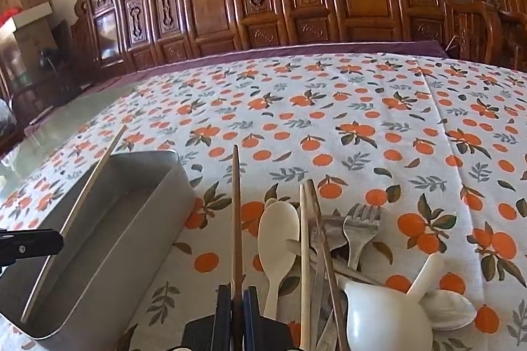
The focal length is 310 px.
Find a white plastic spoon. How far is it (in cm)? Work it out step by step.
Pixel: (278, 224)
Opposite edges: (259, 258), (294, 261)
Size in the image = √((294 − 259)² + (261 − 258)²) = 35 px
Physical size ≈ 2.6 cm
Distance = focal length × physical size ÷ size in the image = 310 × 2.6 ÷ 35 = 23.0 cm
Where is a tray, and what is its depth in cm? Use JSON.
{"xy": [94, 306], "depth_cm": 18.7}
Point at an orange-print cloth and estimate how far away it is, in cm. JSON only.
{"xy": [476, 166], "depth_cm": 24.5}
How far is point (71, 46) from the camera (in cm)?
164.4
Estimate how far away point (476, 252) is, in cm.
18.3
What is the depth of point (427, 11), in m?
0.817
